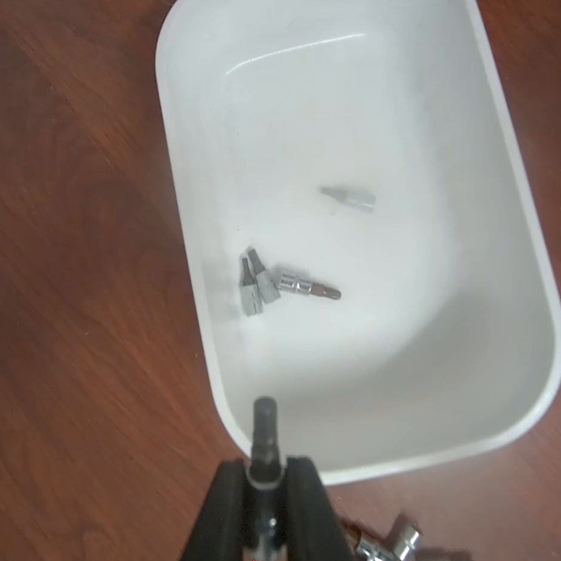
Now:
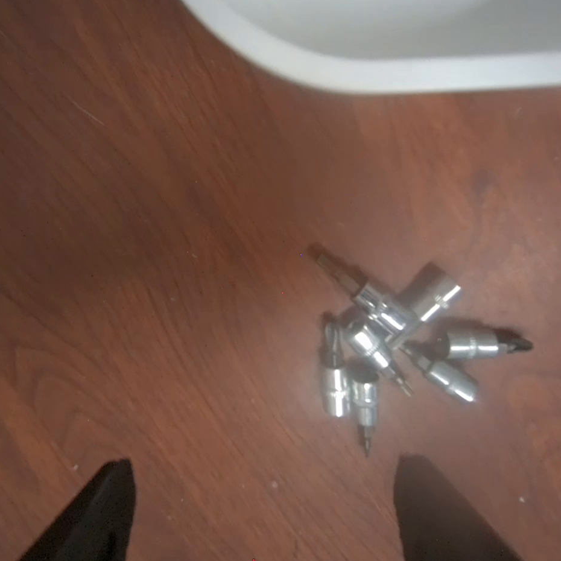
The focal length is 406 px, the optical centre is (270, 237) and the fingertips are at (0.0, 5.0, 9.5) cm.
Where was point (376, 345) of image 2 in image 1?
out of view
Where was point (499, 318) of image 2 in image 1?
[452, 545]
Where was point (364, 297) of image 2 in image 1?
[362, 547]
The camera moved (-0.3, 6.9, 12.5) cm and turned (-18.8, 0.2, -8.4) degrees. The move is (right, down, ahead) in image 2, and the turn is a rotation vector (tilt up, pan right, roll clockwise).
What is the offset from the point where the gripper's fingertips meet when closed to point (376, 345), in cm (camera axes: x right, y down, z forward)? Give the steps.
Same point in image 1: out of view, so can't triangulate
Estimated depth ≈ 15.6 cm
Right of the camera ≈ 4.1 cm
Down from the camera ≈ 3.9 cm
From the fingertips = (right, down, depth) - fingertips = (4.1, 3.9, 15.6) - (0.0, 5.0, 9.5) = (4.1, -1.1, 6.1) cm
Would the fingertips close on that exact spot? no
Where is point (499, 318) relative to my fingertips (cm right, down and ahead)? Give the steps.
Same point in image 1: (452, 545)
Lens distortion: small
Corrected for the turn = (452, 545) rotated by (18.8, -0.2, 8.4) degrees = (390, 390)
Shift in x = 390 - 499 = -109 px
Pixels from centre = 390 - 270 = 120 px
Depth = (focal length * move right - pixels from centre * move ahead) / shift = (406 * (-0.3) - 120 * 12.5) / (-109) = (-121.8 - 1500) / (-109) = -1621.8 / (-109) = 14.9 cm
Right of the camera ≈ 8.4 cm
Down from the camera ≈ 2.8 cm
From the fingertips = (right, down, depth) - fingertips = (8.4, 2.8, 14.9) - (0.0, 5.0, 9.5) = (8.4, -2.2, 5.4) cm
Would the fingertips close on that exact spot? no
